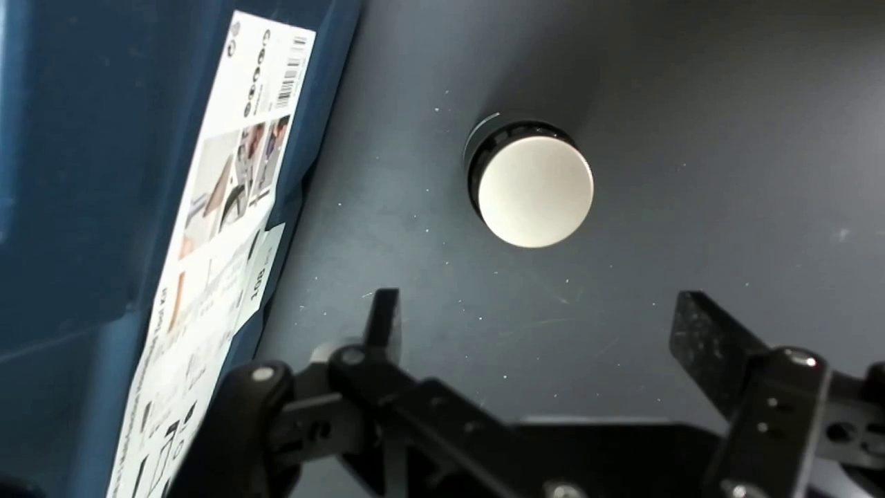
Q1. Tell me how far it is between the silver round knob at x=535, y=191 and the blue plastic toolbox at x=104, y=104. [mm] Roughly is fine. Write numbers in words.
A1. one hundred seventy-five millimetres

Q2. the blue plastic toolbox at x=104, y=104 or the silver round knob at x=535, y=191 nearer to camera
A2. the blue plastic toolbox

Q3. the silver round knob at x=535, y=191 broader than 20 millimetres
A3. yes

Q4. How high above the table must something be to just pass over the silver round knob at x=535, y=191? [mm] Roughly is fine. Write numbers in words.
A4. one hundred twenty millimetres

